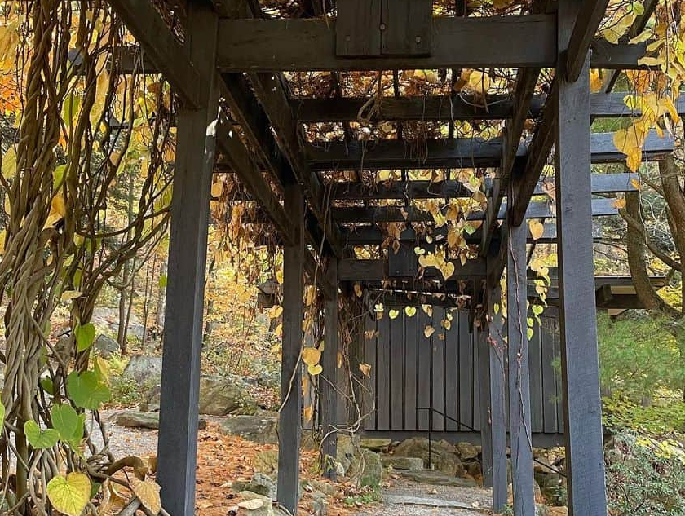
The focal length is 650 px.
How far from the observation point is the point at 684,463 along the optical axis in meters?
6.02

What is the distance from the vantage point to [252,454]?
531 cm

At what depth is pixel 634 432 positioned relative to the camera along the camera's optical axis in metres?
6.50

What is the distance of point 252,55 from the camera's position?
83.0 inches

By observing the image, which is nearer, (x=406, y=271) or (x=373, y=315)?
(x=406, y=271)

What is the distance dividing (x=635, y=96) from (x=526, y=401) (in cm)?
230

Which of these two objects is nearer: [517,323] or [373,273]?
[517,323]

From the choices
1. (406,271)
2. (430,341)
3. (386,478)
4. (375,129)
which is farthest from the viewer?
(430,341)

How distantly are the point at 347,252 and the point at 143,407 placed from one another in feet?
10.8

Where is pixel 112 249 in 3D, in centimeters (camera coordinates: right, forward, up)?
(-79, 227, 3)

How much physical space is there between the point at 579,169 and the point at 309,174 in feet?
6.87

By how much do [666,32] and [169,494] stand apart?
2004 millimetres

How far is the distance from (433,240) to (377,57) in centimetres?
342

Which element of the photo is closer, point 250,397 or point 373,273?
point 373,273

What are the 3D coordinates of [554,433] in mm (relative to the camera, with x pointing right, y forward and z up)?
(2803, 8513, -2321)

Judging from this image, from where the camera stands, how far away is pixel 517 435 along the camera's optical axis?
12.8 ft

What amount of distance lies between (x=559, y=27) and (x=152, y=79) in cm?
171

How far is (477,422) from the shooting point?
28.5 ft

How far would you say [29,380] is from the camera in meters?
1.69

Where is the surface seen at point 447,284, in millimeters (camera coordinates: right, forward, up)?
(1204, 7472, -301)

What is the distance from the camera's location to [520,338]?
405 cm

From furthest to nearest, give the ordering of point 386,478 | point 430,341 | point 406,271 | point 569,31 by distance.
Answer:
1. point 430,341
2. point 386,478
3. point 406,271
4. point 569,31

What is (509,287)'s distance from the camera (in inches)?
164
